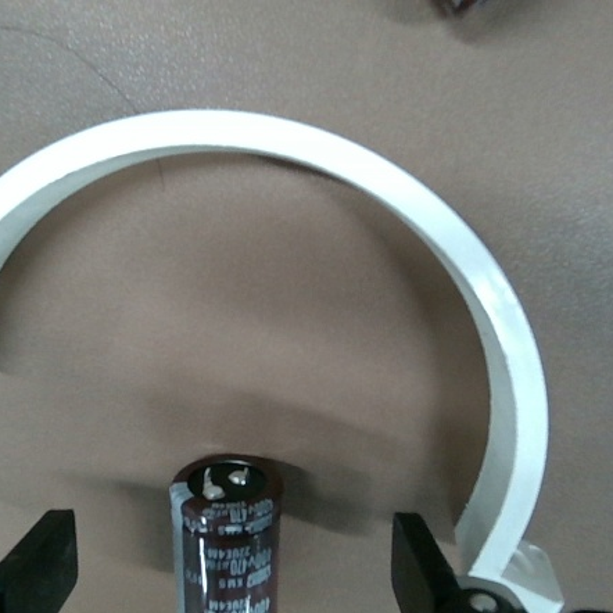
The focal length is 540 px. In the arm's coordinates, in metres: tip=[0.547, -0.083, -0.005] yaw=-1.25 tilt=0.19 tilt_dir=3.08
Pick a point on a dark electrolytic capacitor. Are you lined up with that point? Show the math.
Dark electrolytic capacitor: at (225, 495)
Going straight down, the gripper lands at: (234, 542)
Offset right in the picture ≈ 0.001 m
Offset up in the picture ≈ 0.026 m
Picture right, in the arm's axes = (cos(yaw), sin(yaw)) = (cos(-1.25), sin(-1.25)) = (0.315, -0.949)
Picture up, in the arm's axes = (-sin(yaw), cos(yaw)) = (0.949, 0.315)
Move = offset right * picture right + offset up * picture up = 0.001 * (0.315, -0.949) + 0.026 * (0.949, 0.315) = (0.025, 0.007) m
Target = tip + move = (0.547, -0.083) + (0.025, 0.007) = (0.572, -0.076) m
Length of the move = sqrt(0.025^2 + 0.007^2) = 0.026 m
Lined up (within 0.02 m)? 0.026 >= 0.02, so no
